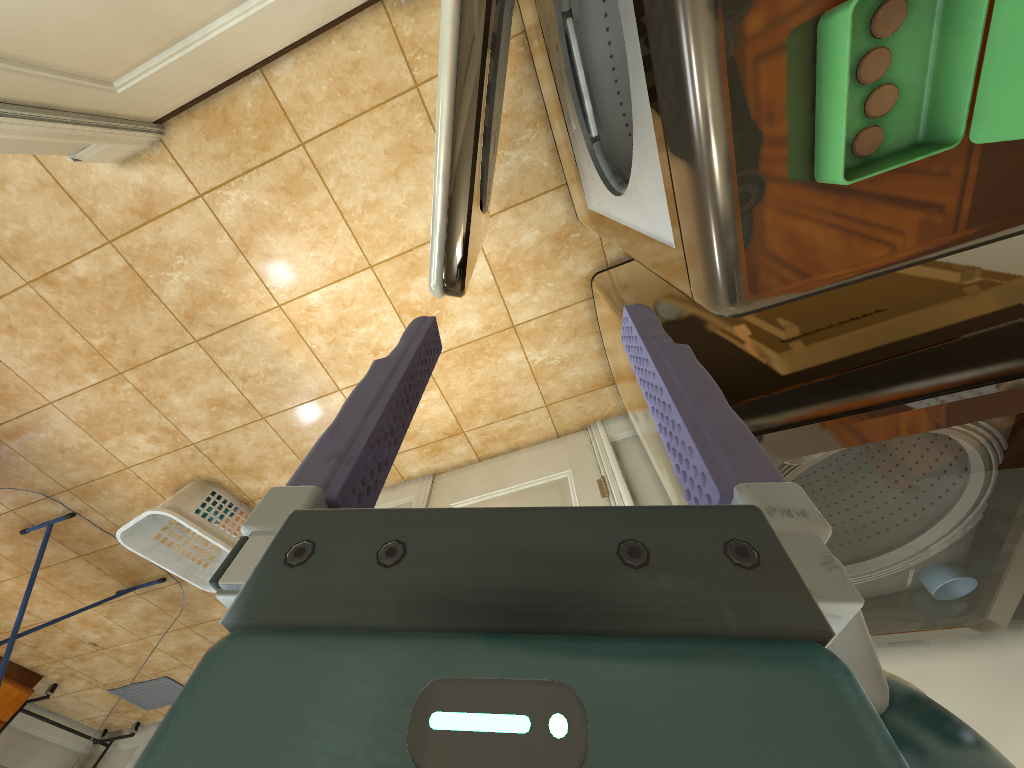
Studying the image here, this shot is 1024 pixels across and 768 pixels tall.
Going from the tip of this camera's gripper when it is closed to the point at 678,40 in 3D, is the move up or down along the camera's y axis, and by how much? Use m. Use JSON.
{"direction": "up", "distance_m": 0.277}

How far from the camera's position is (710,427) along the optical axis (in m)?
0.09

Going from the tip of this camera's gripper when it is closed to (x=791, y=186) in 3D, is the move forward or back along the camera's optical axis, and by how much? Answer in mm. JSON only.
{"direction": "forward", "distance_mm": 201}

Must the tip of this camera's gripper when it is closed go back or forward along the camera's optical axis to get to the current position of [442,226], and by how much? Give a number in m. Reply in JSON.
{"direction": "forward", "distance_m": 0.256}

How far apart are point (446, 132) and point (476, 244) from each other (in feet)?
0.72

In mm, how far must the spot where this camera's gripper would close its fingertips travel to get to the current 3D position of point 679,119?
345

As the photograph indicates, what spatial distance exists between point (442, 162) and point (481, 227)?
0.30m

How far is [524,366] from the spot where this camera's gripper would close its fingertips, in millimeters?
1454

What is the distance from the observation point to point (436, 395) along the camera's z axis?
5.535ft

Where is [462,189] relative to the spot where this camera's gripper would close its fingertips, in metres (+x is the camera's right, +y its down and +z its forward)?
(-0.061, -0.187, 0.240)

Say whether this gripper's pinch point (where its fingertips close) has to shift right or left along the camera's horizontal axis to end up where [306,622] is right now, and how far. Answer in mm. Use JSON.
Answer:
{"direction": "left", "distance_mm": 35}

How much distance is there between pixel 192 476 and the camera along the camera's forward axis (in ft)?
6.28

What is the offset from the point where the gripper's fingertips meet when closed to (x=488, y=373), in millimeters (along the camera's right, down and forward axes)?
(-110, -21, 1468)

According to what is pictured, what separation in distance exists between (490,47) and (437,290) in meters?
0.25

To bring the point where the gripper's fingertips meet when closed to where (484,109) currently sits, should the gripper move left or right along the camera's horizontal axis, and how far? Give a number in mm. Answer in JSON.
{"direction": "left", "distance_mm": 38}

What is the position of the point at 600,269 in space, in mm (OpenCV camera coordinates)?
(336, -435, 1417)

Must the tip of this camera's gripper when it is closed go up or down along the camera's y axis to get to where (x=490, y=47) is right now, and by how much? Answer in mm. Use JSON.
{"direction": "up", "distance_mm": 320}

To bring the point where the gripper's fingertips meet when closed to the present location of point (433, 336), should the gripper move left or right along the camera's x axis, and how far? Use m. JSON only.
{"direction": "left", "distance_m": 0.041}

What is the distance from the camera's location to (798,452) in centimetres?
54.3

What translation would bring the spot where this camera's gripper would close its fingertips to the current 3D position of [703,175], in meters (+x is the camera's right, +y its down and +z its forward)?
(0.185, -0.184, 0.208)
